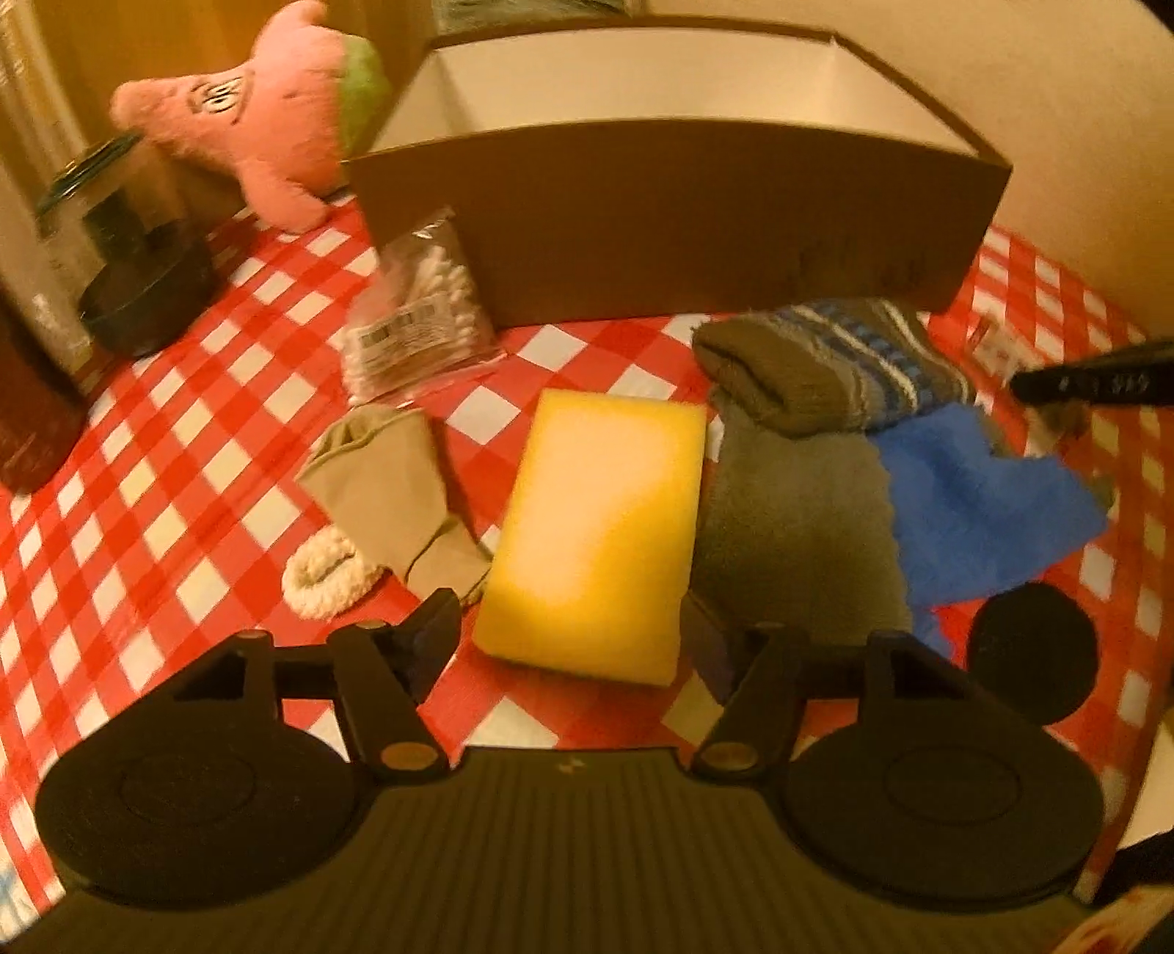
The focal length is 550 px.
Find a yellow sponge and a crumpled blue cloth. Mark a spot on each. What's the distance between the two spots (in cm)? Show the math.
Yellow sponge: at (599, 525), depth ≈ 19.1 cm
Crumpled blue cloth: at (975, 505), depth ≈ 18.8 cm
Gap in the image plane ≈ 16.3 cm
Depth gap = 19.1 − 18.8 = 0.3 cm
Straight-line distance = √(gap in the image plane² + depth gap²) = √(16.3² + 0.3²) = 16.3 cm
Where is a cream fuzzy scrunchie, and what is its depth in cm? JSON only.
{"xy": [322, 573], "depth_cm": 22.1}
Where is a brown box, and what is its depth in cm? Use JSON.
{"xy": [673, 219], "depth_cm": 23.5}
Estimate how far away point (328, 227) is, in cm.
37.3
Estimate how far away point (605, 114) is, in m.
0.392
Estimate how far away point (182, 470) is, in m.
0.264
